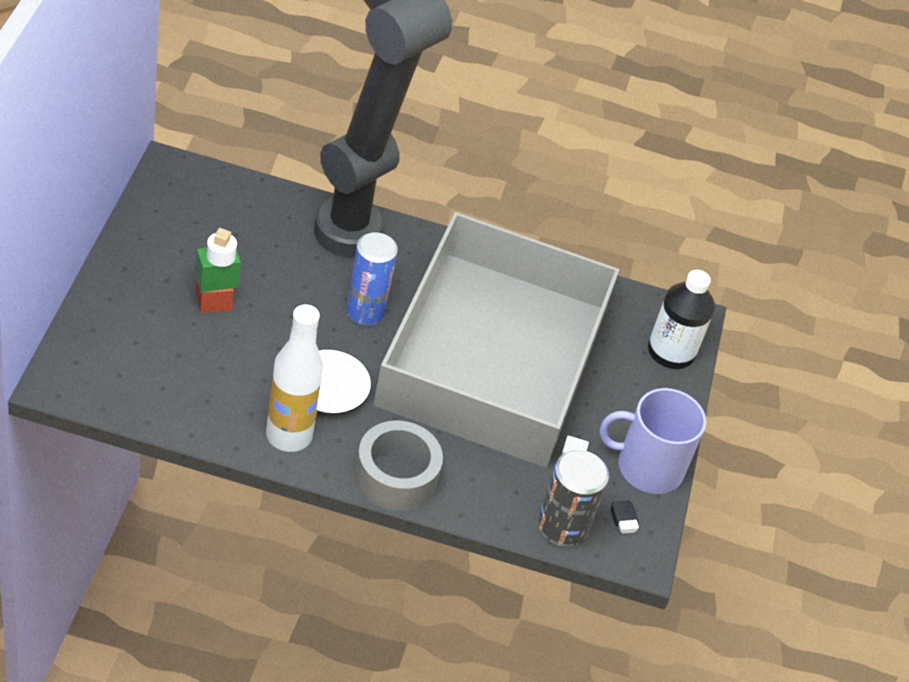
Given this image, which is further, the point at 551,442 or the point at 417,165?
the point at 417,165

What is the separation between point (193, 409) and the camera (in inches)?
90.56

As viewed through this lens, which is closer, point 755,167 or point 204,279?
point 204,279

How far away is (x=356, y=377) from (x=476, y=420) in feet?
0.579

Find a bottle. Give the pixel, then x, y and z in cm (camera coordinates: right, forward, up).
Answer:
(682,322), at (30.6, 240.4, 2.5)

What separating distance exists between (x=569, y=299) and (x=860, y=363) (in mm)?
1369

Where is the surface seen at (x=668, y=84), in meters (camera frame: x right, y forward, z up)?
(0.500, 4.197, 0.600)

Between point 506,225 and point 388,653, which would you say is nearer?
point 388,653

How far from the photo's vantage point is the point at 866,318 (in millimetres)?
3797

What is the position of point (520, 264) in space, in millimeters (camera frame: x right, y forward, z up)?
(93, 2513, 108)

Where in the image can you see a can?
(573, 498)

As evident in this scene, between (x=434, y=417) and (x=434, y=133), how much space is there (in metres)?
1.724

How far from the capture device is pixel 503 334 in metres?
2.463

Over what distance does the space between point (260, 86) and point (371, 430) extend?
1.868 metres

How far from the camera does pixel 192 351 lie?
2362 millimetres

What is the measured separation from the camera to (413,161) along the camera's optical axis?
389.3cm

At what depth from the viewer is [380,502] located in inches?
88.21

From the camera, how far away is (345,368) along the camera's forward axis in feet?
7.778

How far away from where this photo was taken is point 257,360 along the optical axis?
7.774ft
